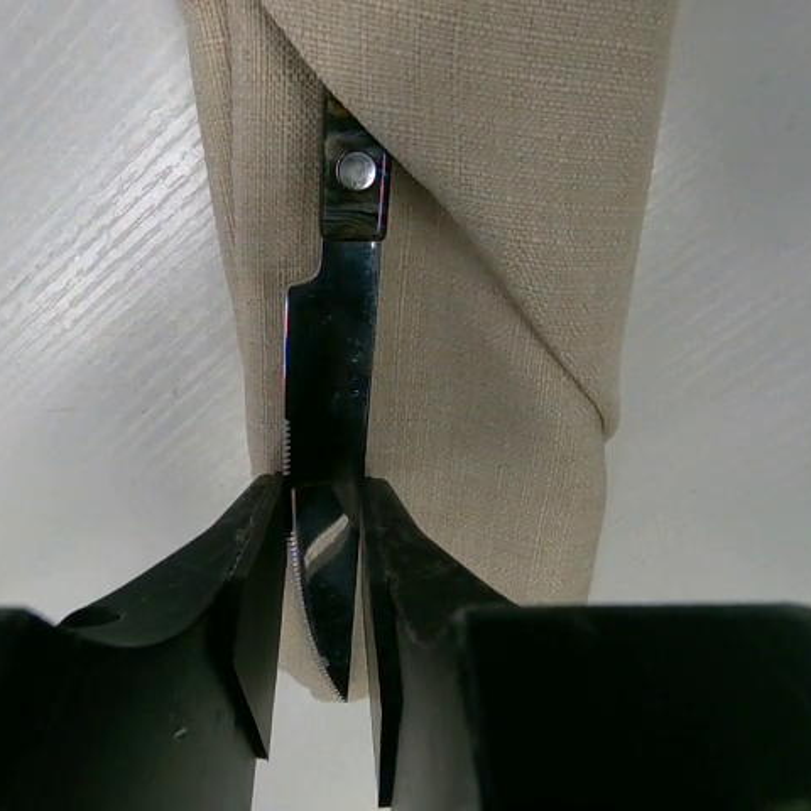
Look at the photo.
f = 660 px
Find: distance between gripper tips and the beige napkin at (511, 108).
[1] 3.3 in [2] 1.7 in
1

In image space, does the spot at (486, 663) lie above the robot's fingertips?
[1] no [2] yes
1

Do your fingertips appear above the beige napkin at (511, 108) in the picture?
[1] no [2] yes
1

